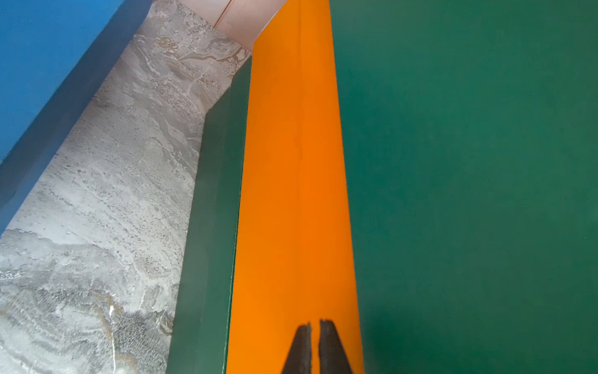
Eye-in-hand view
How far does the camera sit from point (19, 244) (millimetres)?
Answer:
Roughly 228 mm.
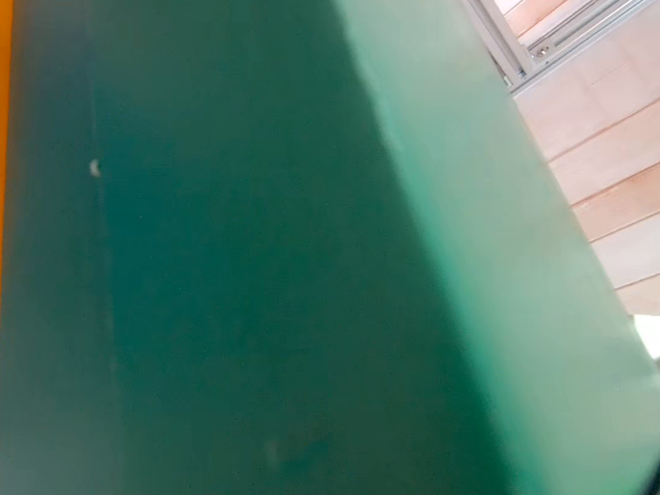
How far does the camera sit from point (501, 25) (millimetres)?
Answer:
Roughly 638 mm.
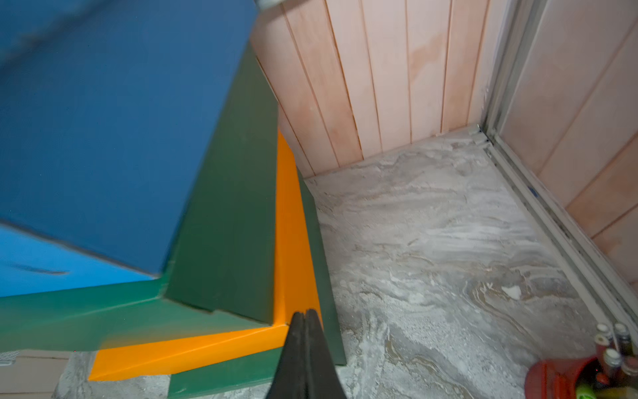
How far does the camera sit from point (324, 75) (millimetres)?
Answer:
Roughly 438 mm.
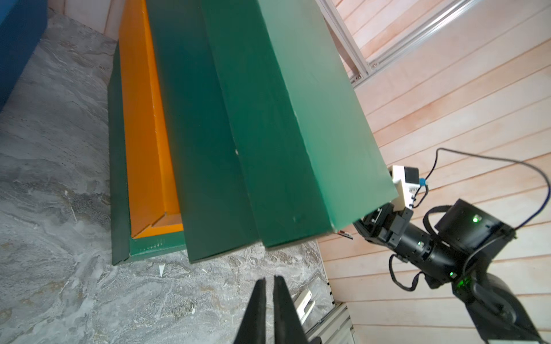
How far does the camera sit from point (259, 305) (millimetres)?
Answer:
Roughly 75 mm.
